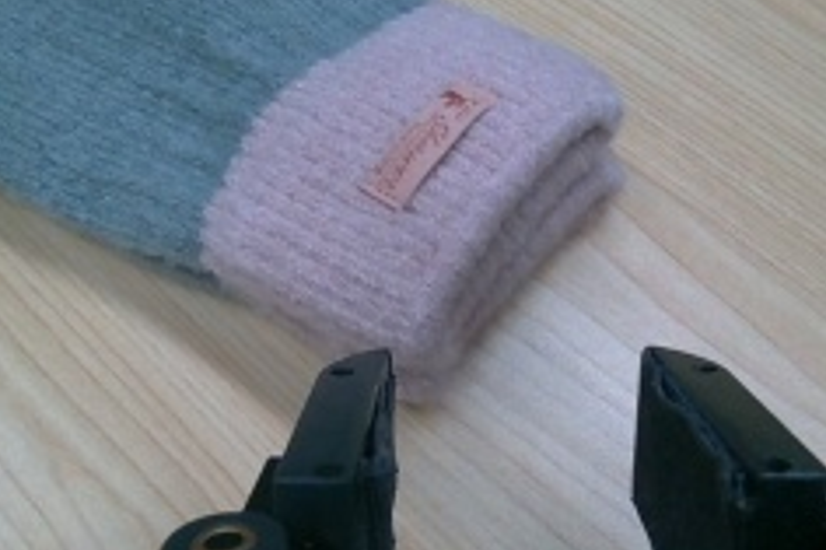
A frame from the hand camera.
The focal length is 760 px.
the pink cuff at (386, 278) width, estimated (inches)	3.1
